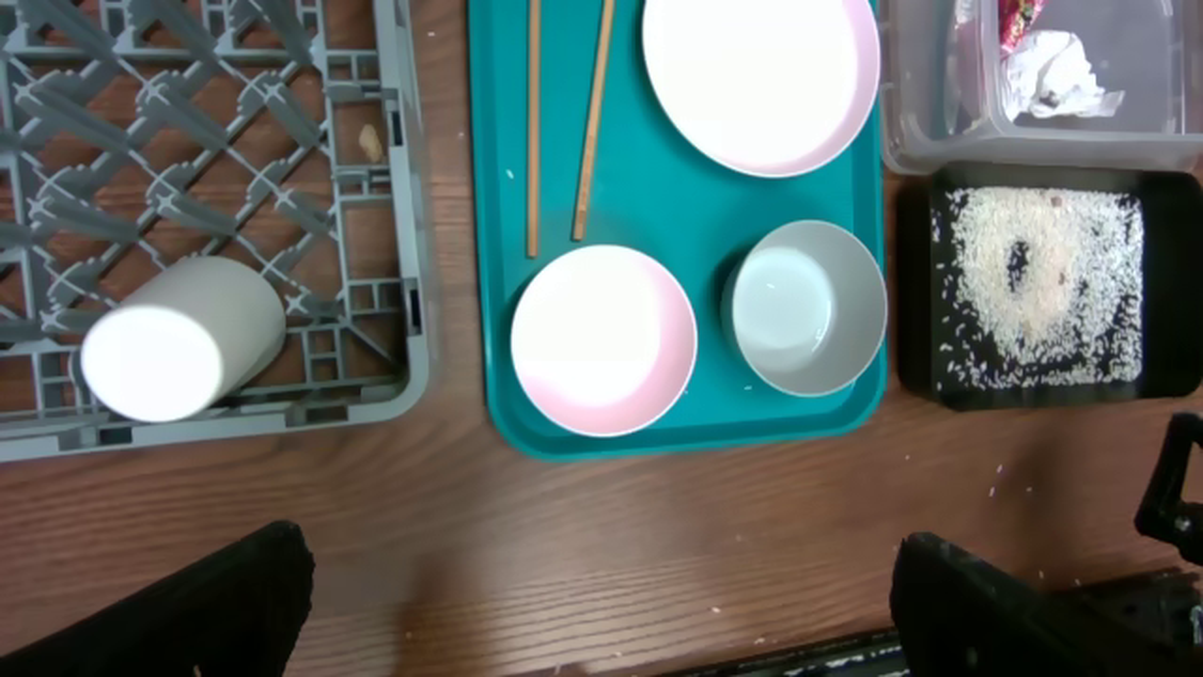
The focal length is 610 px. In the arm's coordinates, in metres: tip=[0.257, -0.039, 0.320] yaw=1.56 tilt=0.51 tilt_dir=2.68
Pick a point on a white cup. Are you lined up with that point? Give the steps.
White cup: pixel (179, 339)
Spot straight below the gripper: (488, 389)
Gap right in the image ~ -0.141 m
Gap up in the image ~ 0.030 m
Image right, in the arm's axes = (cos(yaw), sin(yaw)) = (cos(1.56), sin(1.56)) = (0.011, 1.000)
Image up, in the arm's axes = (-sin(yaw), cos(yaw)) = (-1.000, 0.011)
Move = gap right * image right + gap up * image up = -0.141 * (0.011, 1.000) + 0.030 * (-1.000, 0.011) = (-0.032, -0.141) m
Goal = tip + move = (0.257, -0.039) + (-0.032, -0.141) = (0.225, -0.180) m
Length of the move = sqrt((-0.032)**2 + (-0.141)**2) = 0.145 m
Lined up (within 0.02 m)? 0.145 >= 0.02, so no
